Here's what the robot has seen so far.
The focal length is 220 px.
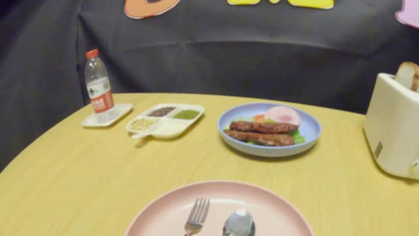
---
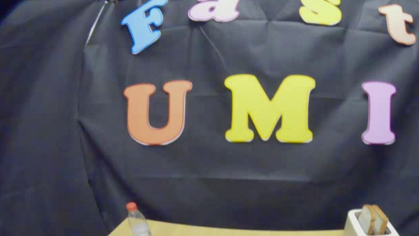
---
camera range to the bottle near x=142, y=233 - 55.6 centimetres
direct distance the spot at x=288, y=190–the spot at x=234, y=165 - 24.9 centimetres
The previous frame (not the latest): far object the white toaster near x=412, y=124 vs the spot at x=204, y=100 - The spot at x=204, y=100
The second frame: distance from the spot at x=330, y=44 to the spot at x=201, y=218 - 102.2 centimetres
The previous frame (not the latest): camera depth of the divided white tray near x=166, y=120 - 49.2 centimetres
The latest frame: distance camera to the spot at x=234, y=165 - 84.5 centimetres
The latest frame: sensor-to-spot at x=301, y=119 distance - 79.2 centimetres
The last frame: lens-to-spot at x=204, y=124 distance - 88.0 centimetres
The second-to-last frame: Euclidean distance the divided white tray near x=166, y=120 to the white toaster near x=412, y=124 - 47.3 centimetres
